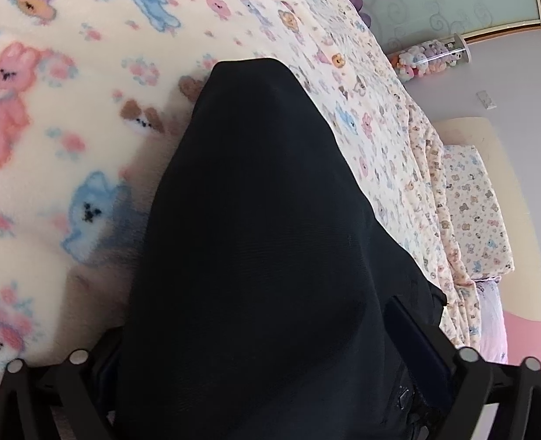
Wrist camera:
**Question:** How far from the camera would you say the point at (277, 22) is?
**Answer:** 22.3 cm.

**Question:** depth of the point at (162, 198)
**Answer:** 8.6 cm.

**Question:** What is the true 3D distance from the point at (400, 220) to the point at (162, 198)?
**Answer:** 41.9 cm.

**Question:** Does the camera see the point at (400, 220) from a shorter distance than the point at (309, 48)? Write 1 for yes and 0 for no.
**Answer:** 0

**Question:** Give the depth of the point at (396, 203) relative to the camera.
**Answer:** 42.1 cm.

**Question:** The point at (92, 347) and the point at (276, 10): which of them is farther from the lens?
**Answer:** The point at (276, 10).

